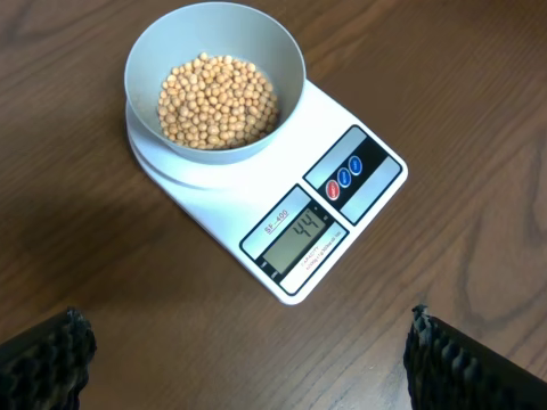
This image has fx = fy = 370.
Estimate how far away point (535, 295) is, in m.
0.29
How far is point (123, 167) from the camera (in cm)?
31.2
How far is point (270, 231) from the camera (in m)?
0.28
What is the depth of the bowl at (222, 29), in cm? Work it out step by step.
Physical size ~ 11.6 cm
Edges: (149, 27), (281, 129)
Size in the image = sqrt((281 - 149)**2 + (129 - 27)**2) = 167 px
Depth = focal length * physical size / size in the image = 370 * 11.6 / 167 = 25.7 cm
